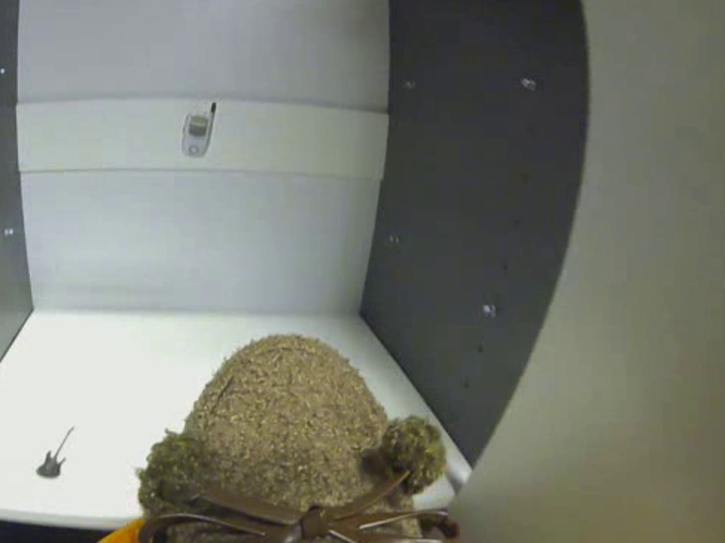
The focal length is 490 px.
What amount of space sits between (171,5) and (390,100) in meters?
0.225

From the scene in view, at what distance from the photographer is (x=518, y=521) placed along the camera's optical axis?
23.2 cm

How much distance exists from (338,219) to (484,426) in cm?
27.5

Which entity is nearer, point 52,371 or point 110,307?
point 52,371

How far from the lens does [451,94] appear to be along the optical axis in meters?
0.347

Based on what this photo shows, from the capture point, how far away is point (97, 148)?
0.379 metres

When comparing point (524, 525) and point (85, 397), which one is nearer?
point (524, 525)

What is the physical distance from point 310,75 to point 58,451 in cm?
41.0

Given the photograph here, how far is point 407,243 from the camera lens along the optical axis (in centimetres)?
43.1

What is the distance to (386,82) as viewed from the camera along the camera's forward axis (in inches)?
17.66

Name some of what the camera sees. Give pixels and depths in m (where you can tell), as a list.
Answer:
- shoe cabinet [203,55]: 0.384 m
- door [697,322]

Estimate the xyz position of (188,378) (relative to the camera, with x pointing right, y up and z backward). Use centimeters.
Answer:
(-12.7, -9.2, -33.9)

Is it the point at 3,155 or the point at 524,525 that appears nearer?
the point at 524,525

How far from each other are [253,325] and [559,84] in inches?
14.16

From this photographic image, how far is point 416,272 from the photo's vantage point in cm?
41.6

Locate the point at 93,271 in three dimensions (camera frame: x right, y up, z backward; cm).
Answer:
(-25.8, 0.3, -42.0)

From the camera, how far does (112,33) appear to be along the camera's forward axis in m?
0.347

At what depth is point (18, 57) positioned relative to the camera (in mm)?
319
